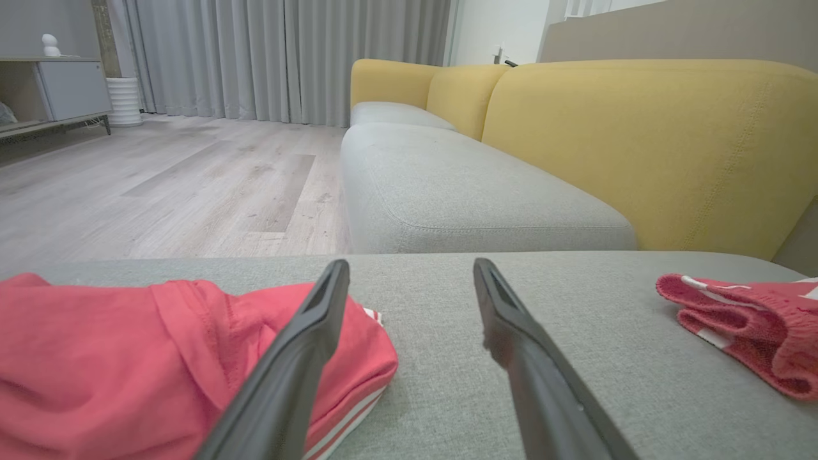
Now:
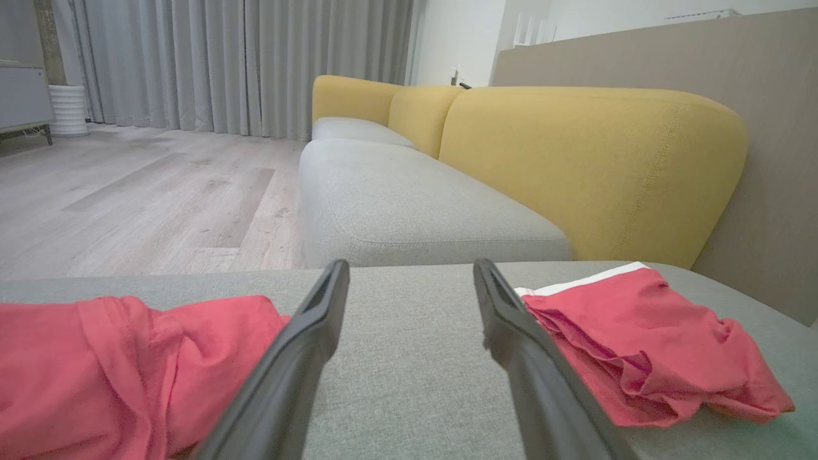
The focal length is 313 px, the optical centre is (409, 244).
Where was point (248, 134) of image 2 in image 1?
[288, 121]
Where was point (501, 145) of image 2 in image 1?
[553, 125]
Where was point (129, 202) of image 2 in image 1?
[182, 188]
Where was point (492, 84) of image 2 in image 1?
[540, 61]
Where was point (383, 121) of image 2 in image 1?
[422, 104]
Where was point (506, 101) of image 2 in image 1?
[560, 77]
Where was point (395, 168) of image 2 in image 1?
[441, 151]
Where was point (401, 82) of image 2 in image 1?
[440, 63]
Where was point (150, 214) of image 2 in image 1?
[201, 199]
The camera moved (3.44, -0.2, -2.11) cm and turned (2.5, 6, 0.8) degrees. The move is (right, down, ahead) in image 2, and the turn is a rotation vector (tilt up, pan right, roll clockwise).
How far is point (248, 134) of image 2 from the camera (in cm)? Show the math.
Same point in image 1: (288, 121)
Lens distortion: small
With the camera's turn undone = (288, 121) rotated by (-2.5, -6, -0.8) degrees = (249, 133)
Parallax in x = 249 − 248 = 1 px, too small to triangulate
Depth by eye ≈ 315.1 cm
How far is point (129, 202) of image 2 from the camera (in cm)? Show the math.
Same point in image 1: (182, 188)
Lens distortion: too large to triangulate
Depth by eye ≈ 130.8 cm
